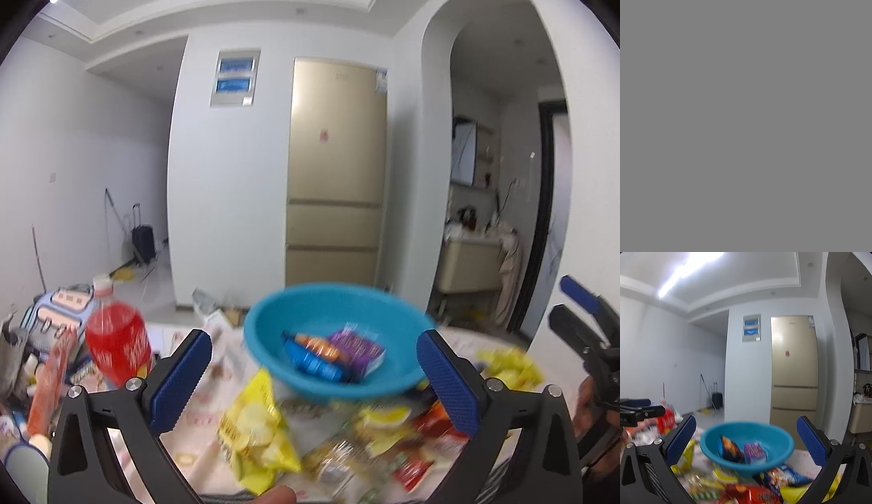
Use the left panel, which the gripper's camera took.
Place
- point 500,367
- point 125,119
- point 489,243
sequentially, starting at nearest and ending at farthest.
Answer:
point 500,367 < point 489,243 < point 125,119

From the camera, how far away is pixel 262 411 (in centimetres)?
22.3

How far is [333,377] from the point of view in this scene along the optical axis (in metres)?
0.309

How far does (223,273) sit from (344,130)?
1.346 metres

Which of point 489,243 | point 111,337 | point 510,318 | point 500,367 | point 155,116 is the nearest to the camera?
point 111,337

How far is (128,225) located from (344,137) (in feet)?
9.534

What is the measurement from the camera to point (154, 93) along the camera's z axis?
241.7 cm

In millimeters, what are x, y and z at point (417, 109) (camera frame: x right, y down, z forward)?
(671, -907, 1273)

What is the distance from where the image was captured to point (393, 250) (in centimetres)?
169.5

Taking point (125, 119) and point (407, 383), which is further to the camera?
point (125, 119)

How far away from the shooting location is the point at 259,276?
1.875 metres

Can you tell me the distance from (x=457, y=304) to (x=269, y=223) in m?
1.924

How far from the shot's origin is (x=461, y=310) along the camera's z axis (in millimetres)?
2077

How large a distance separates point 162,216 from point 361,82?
11.701 feet

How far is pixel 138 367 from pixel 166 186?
4.003m

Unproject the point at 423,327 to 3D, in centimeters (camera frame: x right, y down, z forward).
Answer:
(21.8, 14.5, 42.7)

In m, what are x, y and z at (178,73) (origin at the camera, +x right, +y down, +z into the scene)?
(-1.528, -2.082, 1.991)

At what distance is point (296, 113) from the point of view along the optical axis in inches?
44.10

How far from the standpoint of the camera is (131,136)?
2284mm

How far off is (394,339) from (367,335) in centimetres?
6.6

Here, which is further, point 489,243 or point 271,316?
point 489,243

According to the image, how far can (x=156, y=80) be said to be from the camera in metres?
2.023
